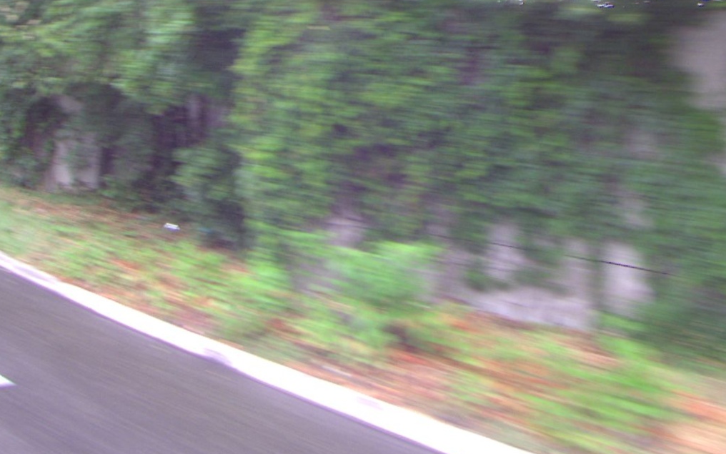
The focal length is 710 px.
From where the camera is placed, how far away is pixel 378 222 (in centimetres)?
772

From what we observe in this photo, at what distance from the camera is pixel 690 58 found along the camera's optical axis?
698cm

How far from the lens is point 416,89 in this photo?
7358 millimetres

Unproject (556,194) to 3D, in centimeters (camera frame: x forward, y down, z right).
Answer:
(767, -34, 206)

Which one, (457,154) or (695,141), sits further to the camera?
(457,154)

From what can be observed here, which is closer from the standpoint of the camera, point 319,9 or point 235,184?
point 319,9

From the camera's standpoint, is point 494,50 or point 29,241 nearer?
point 494,50

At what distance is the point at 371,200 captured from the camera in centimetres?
753

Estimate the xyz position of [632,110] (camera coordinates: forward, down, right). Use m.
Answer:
(7.36, -1.17, 2.77)

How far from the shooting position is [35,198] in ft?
42.4

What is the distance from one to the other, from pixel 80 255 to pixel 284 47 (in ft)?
11.4

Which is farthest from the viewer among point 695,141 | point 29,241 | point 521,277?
point 29,241

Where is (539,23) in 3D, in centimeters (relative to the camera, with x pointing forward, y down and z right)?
(752, -210, 188)

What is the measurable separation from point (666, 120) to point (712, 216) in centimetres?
138

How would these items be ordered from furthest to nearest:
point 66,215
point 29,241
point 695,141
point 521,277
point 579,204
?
point 66,215 > point 29,241 > point 521,277 > point 579,204 > point 695,141

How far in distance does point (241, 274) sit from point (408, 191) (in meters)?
2.11

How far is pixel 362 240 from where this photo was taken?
7736 millimetres

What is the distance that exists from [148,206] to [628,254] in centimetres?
833

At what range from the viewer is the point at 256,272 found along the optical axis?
7.14m

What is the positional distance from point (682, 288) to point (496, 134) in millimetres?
2292

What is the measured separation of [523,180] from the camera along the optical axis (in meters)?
7.60

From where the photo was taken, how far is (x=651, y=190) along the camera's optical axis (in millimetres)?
6810

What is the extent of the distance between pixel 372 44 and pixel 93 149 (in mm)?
6515
